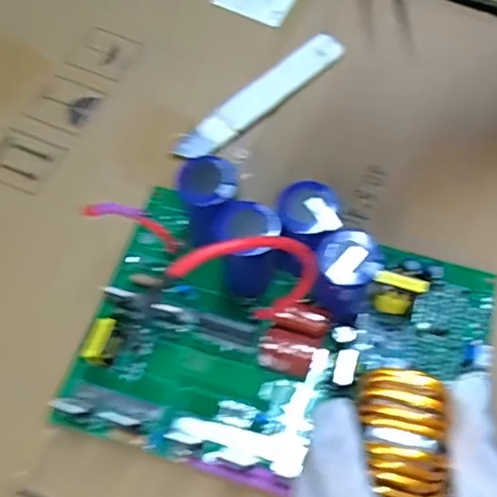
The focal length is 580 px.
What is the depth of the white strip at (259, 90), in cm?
36.7
